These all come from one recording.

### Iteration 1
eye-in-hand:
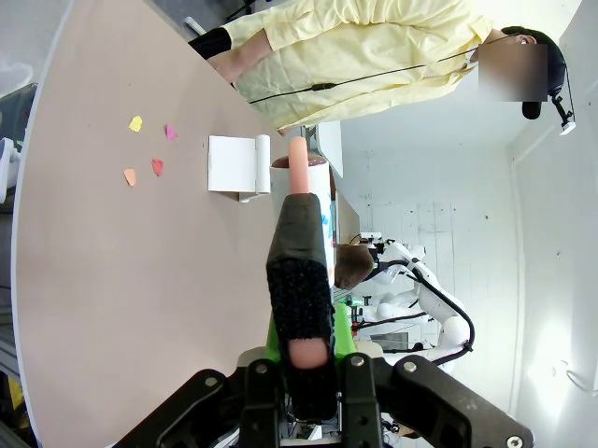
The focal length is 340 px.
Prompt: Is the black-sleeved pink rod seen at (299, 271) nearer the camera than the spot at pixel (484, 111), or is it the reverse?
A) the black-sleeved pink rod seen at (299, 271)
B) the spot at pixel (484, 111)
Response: A

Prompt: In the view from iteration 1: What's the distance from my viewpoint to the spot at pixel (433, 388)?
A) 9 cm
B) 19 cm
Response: A


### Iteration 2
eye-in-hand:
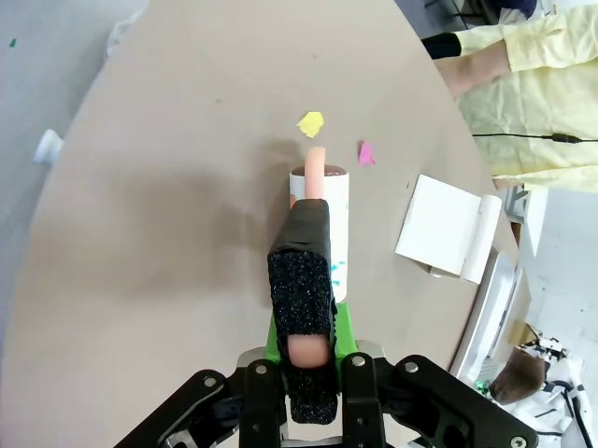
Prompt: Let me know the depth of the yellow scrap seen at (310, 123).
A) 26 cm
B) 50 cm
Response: A

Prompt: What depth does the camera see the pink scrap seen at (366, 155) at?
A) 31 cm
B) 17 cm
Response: A

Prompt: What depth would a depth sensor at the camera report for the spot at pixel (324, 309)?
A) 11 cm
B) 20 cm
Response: A


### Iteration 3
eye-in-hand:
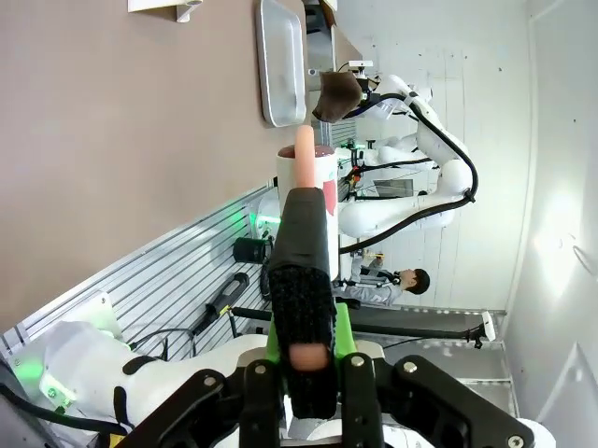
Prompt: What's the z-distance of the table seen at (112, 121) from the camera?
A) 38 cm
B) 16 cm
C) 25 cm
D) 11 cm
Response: A

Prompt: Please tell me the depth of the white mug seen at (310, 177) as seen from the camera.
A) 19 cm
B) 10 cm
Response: A

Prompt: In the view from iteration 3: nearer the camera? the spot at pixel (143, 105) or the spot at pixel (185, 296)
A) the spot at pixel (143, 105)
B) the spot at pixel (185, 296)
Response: A

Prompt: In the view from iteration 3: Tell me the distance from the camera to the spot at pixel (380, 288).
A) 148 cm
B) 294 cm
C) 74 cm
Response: B

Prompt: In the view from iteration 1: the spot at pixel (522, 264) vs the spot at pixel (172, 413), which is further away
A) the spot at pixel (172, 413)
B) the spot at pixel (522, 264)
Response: B

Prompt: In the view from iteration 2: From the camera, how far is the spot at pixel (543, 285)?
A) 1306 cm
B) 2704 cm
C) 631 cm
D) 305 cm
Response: D

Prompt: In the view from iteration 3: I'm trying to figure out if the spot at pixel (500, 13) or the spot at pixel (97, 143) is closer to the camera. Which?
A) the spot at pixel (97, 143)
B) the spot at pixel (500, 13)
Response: A

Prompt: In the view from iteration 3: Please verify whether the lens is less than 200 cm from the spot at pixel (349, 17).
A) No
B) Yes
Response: A

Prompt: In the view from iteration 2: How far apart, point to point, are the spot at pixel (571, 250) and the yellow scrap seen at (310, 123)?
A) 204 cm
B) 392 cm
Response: B

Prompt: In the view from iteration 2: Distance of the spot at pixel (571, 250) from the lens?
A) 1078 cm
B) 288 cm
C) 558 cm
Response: B

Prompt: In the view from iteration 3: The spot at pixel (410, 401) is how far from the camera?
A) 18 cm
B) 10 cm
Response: B

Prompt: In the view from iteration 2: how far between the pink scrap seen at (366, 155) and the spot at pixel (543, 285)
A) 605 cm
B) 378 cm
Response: B

